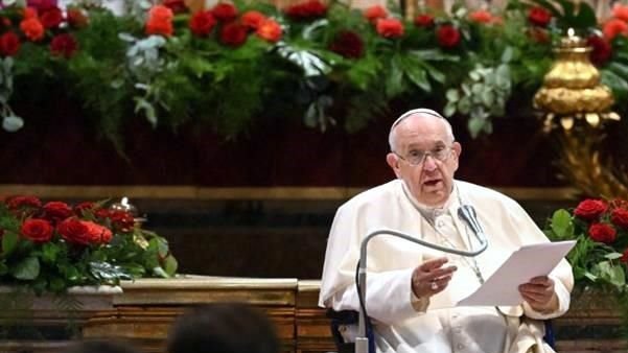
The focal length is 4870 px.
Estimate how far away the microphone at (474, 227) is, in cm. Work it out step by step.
Opposite edges: (459, 205), (487, 244)
Physical size across the view ≈ 15.7 cm
Size in the image = sqrt((487 - 459)^2 + (244 - 205)^2) = 48 px
Depth = focal length * physical size / size in the image = 4870 * 15.7 / 48 = 1592.9 cm
